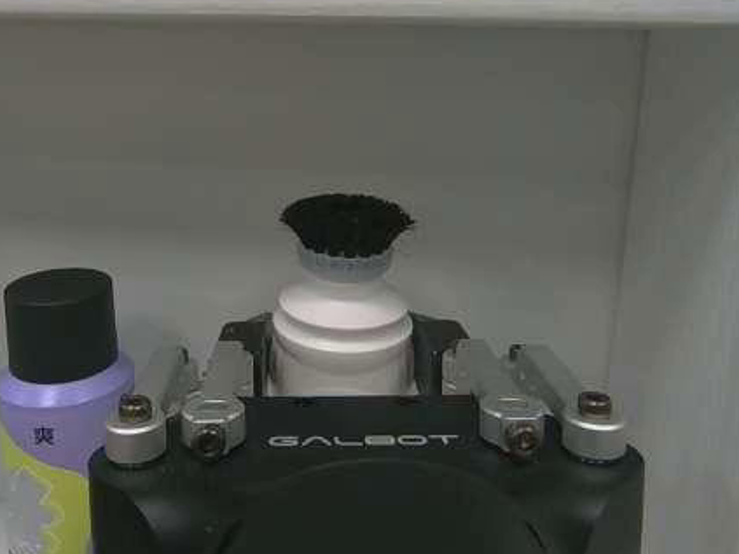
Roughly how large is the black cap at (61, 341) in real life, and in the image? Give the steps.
Physical size ≈ 3.6 cm
Edges: (56, 269), (64, 381)
Size in pixels = sqrt((64 - 56)^2 + (381 - 269)^2) = 112 px
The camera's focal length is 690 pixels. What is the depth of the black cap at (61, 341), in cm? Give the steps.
Depth = focal length * physical size / size in pixels = 690 * 3.6 / 112 = 22.2 cm
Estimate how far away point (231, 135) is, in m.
0.256
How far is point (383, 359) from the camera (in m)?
0.183
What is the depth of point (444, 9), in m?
0.149
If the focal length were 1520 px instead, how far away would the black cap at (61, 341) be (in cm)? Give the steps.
Depth = focal length * physical size / size in pixels = 1520 * 3.6 / 112 = 48.9 cm
